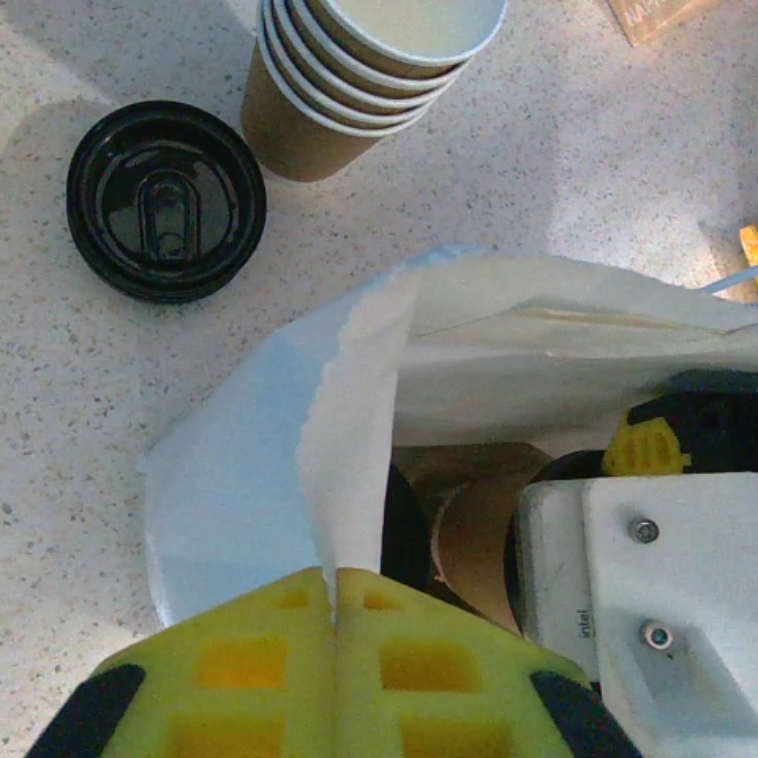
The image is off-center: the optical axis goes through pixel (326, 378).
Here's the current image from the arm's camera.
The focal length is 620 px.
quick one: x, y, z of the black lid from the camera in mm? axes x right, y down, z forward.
-78, -87, 298
